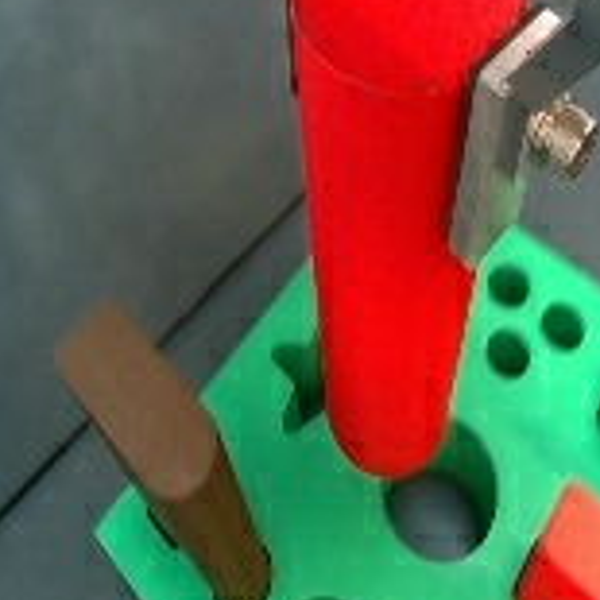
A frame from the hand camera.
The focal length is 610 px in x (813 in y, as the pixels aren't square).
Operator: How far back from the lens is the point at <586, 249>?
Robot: Close to 37.8 centimetres.
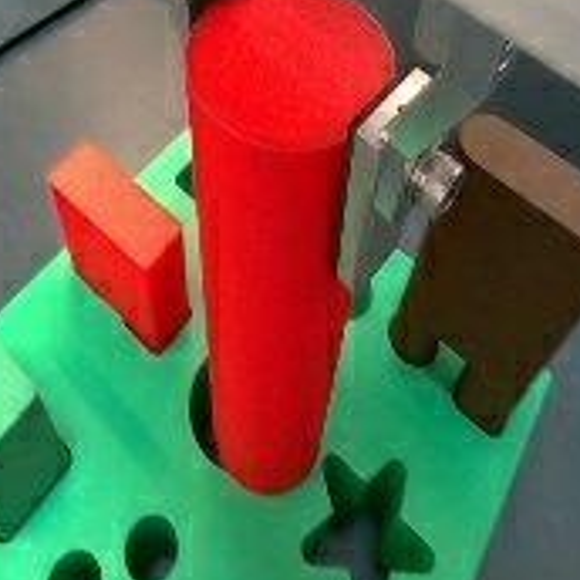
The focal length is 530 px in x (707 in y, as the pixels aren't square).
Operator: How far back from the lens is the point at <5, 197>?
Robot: Close to 35.0 centimetres.
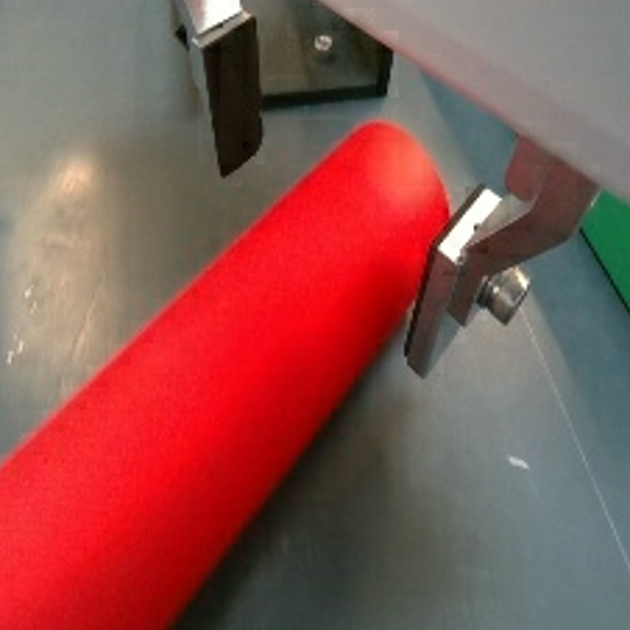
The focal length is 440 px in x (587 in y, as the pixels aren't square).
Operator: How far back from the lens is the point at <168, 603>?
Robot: Close to 10.0 centimetres.
